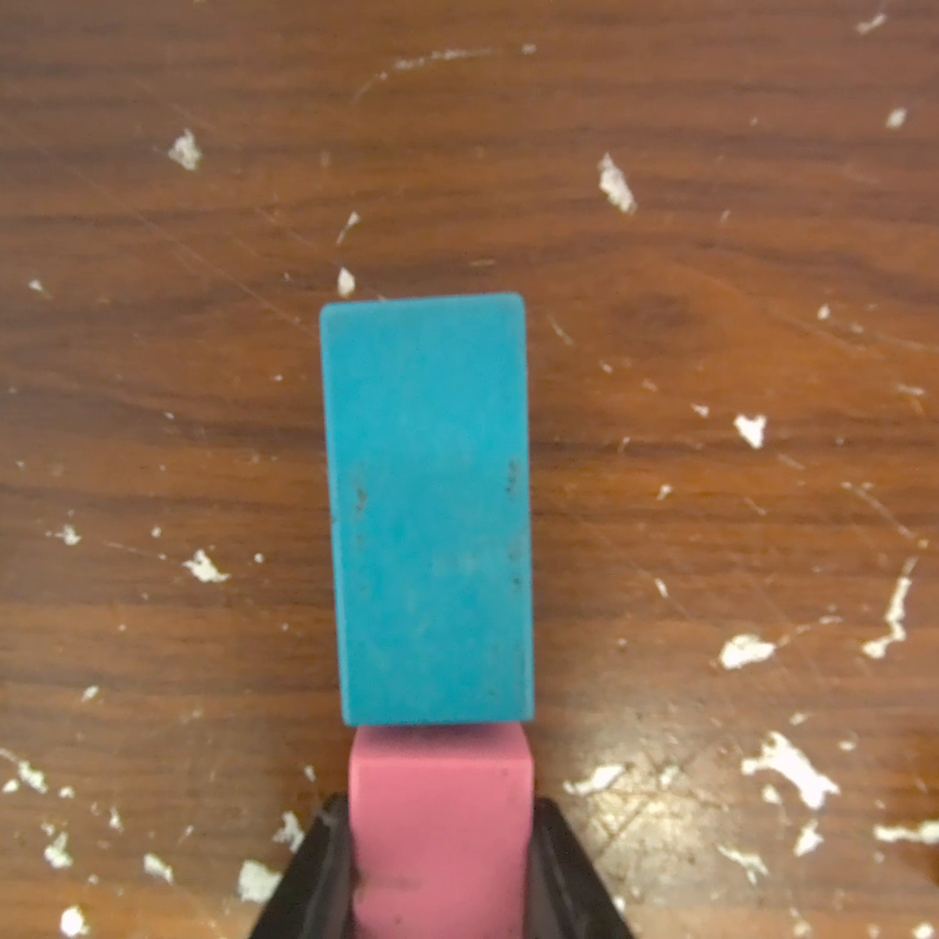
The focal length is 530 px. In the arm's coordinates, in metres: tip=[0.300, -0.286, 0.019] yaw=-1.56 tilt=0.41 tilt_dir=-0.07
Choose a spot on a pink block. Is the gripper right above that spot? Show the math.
Pink block: pixel (439, 784)
Going straight down, the gripper lands at: (431, 798)
Gap right in the picture ≈ 0.001 m
Gap up in the picture ≈ 0.013 m
Picture right, in the arm's axes = (cos(yaw), sin(yaw)) = (cos(-1.56), sin(-1.56)) = (0.011, -1.000)
Picture up, in the arm's axes = (-sin(yaw), cos(yaw)) = (1.000, 0.011)
Move = gap right × picture right + gap up × picture up = 0.001 × (0.011, -1.000) + 0.013 × (1.000, 0.011) = (0.013, -0.001) m
Goal = tip + move = (0.300, -0.286) + (0.013, -0.001) = (0.313, -0.287) m
Distance to move = √(0.013² + (-0.001)²) = 0.013 m
Lined up (within 0.02 m)? 0.013 < 0.02, so yes
